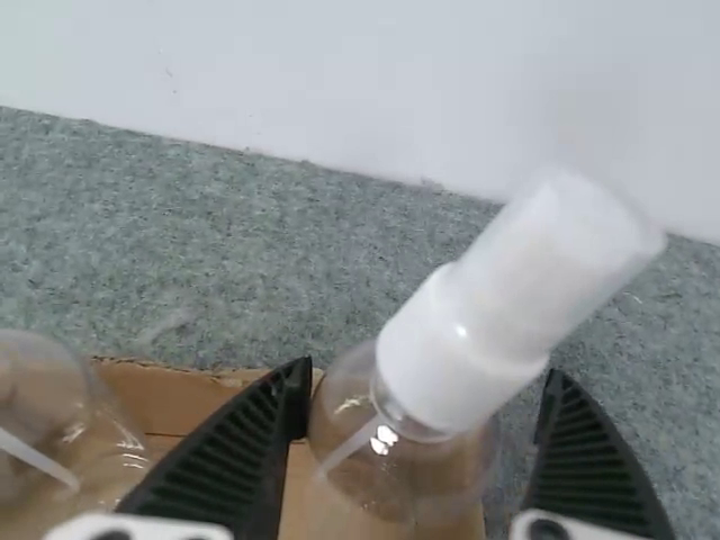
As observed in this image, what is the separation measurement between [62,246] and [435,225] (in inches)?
8.14

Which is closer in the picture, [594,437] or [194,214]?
[594,437]

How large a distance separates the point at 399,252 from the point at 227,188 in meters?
0.108

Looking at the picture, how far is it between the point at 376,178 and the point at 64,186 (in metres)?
0.180

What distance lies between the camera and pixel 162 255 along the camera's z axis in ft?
0.899

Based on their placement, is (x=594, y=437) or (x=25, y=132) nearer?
(x=594, y=437)

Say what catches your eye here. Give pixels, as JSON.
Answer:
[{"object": "clear bottle", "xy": [450, 372]}]

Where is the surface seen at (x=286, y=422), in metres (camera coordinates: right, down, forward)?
(-0.018, 0.033, 0.110)

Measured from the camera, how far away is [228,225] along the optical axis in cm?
28.9

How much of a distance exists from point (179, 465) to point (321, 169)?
0.241 meters

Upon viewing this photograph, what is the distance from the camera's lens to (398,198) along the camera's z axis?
312 millimetres

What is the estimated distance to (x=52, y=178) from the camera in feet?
0.962

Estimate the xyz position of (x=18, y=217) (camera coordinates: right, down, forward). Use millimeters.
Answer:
(-192, -29, 278)

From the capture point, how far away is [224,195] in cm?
29.8

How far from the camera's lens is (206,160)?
1.004ft

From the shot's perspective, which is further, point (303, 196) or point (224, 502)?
point (303, 196)

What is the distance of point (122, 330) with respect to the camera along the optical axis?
0.249 meters

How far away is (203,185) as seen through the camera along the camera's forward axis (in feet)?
0.980
